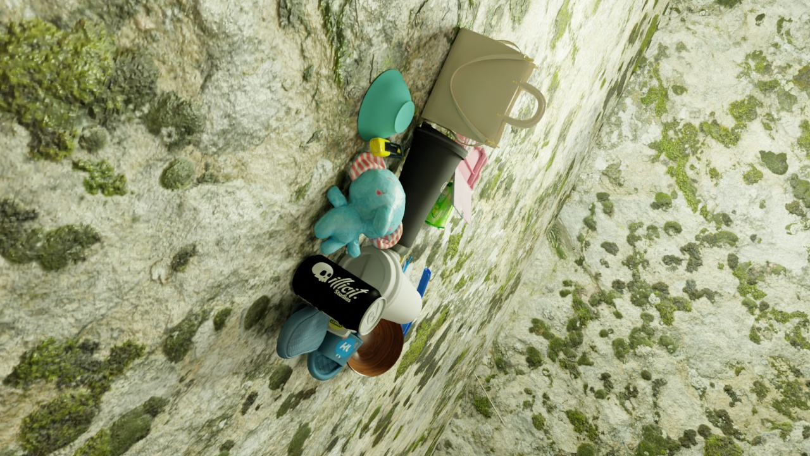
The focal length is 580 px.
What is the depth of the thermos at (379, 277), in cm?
112.9
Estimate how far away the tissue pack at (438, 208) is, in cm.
135.7
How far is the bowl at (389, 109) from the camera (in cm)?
92.2
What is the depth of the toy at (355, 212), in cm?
95.1
